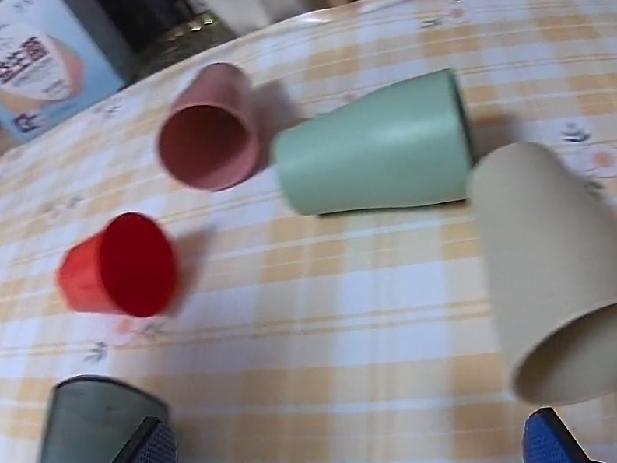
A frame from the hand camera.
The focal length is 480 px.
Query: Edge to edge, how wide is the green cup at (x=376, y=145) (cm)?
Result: 6
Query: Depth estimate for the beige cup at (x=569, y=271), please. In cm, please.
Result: 15
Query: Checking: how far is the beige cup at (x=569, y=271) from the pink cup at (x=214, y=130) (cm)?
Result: 29
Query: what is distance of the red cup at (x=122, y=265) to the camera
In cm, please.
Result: 27
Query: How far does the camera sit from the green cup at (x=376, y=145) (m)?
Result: 0.23
